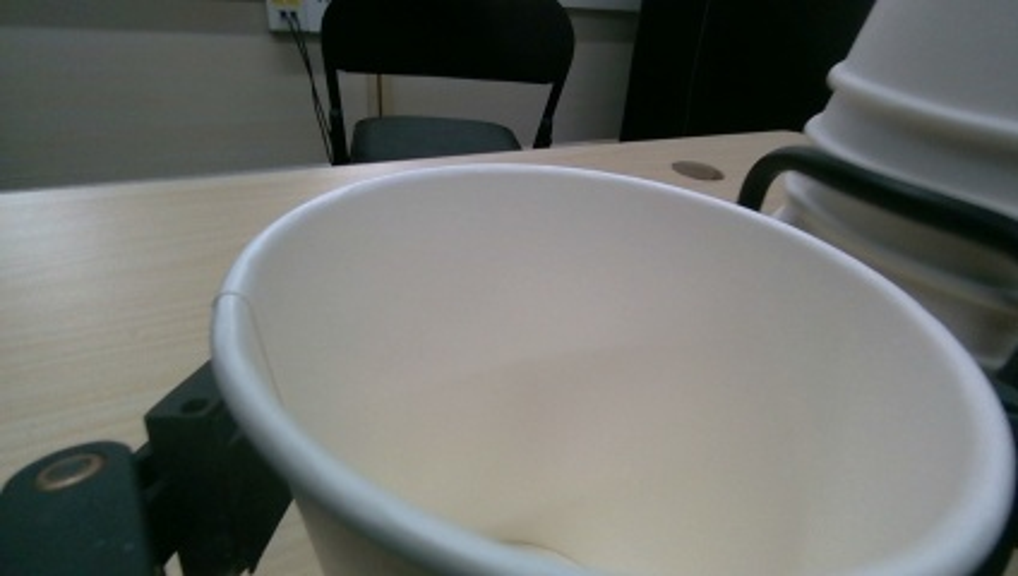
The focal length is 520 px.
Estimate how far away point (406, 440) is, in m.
0.104
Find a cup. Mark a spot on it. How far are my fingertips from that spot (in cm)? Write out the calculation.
Where the fingertips would meet: pixel (553, 322), depth ≈ 11.4 cm
Cup: pixel (625, 361), depth ≈ 12.0 cm
Ahead = object depth − fingertip depth = 12.0 − 11.4 = 0.6 cm
Right of the fingertips ≈ 1.7 cm
Down from the fingertips ≈ 0.9 cm
Distance = √(ahead² + right² + down²) = √(0.6² + 1.7² + 0.9²) = 2.0 cm
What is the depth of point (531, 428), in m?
0.128
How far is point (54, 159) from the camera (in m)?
1.200
